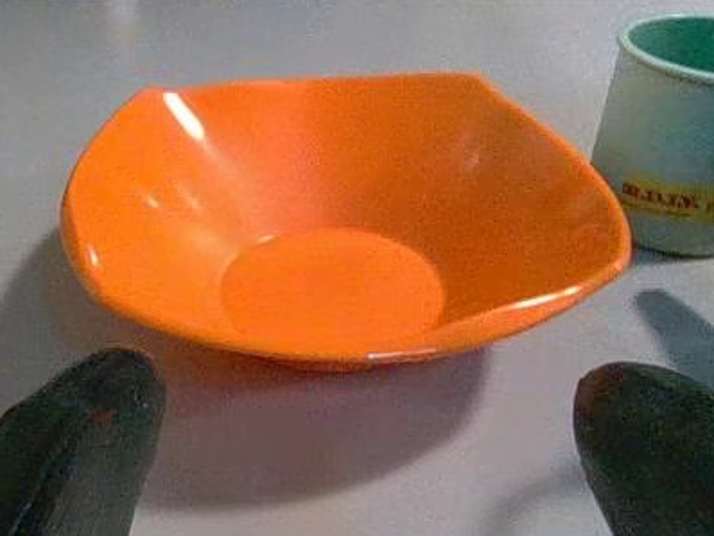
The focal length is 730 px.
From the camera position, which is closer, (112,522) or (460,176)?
(112,522)

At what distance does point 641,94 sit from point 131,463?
287 mm

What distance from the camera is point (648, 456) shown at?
0.274ft

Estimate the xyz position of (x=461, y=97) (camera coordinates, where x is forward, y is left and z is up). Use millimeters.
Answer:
(328, -45, 73)

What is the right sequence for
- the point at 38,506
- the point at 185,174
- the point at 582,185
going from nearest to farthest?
the point at 38,506 → the point at 582,185 → the point at 185,174

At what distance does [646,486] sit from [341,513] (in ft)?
0.516

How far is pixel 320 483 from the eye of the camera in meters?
0.236

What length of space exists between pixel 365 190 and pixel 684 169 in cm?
13.4

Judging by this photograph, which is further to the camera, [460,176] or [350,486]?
[460,176]

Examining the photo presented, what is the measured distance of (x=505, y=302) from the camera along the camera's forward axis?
0.873 feet

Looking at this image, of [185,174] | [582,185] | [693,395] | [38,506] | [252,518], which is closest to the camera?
[38,506]

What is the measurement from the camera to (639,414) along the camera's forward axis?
0.087 meters

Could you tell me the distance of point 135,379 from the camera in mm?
90

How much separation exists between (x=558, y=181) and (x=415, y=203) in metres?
0.066

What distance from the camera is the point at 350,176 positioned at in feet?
1.104

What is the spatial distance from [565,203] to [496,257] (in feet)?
0.107

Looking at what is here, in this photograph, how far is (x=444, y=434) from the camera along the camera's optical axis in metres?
0.255

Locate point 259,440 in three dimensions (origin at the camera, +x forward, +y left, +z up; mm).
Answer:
(249, 34, -60)

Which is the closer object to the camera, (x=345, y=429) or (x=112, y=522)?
(x=112, y=522)

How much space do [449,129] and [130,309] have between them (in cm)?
17.0

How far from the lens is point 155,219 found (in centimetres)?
29.4

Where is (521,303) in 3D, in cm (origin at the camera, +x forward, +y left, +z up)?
(22.2, -4.9, -1.1)

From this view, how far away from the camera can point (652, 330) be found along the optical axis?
1.000 feet
